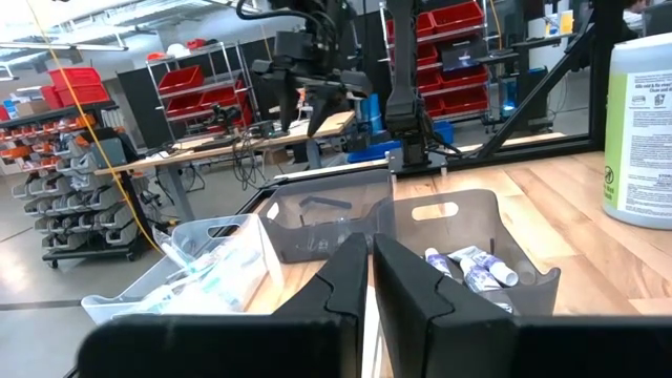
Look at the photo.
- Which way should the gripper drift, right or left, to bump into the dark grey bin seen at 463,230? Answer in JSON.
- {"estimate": "right"}
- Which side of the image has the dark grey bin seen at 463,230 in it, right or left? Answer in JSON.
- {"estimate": "right"}
